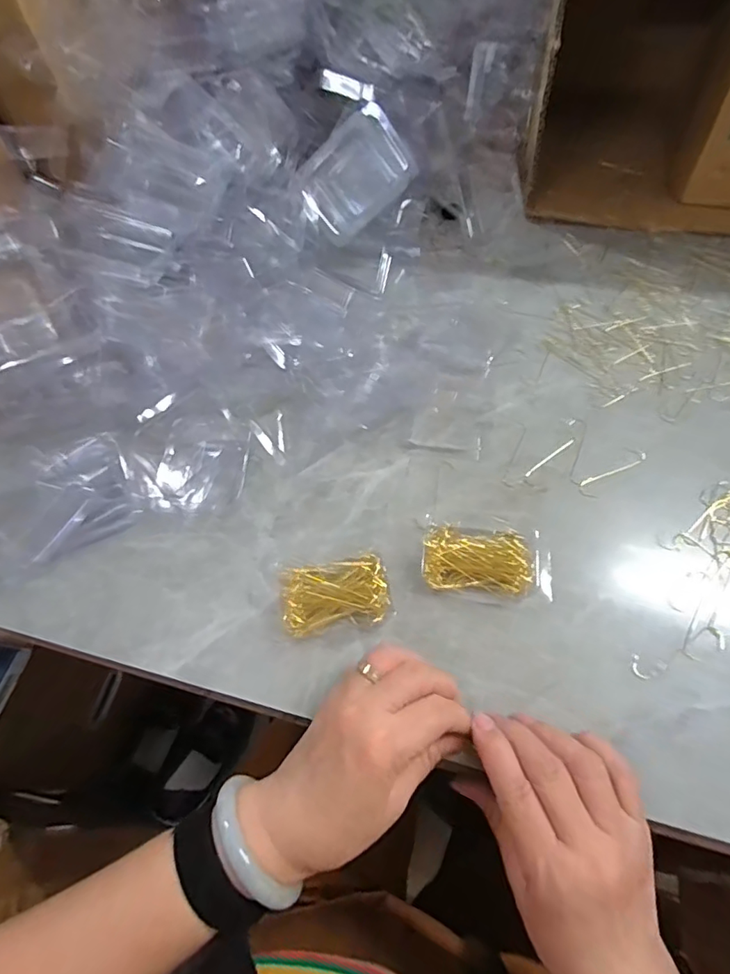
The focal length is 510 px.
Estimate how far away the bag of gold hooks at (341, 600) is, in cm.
35.3
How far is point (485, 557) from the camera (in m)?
0.346
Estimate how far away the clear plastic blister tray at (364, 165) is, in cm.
48.5
